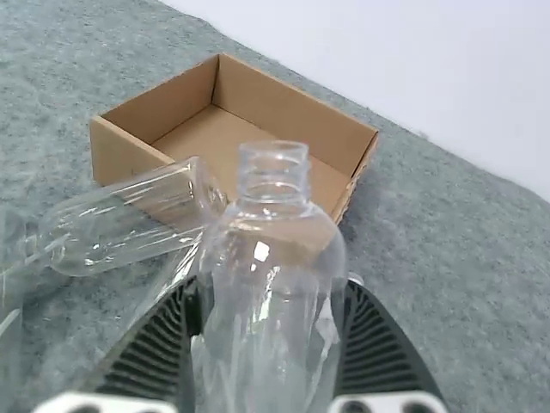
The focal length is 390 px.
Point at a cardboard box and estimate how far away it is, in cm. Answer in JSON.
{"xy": [222, 103], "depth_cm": 40.4}
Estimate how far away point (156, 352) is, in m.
0.09
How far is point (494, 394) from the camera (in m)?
0.26
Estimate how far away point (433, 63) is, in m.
0.44
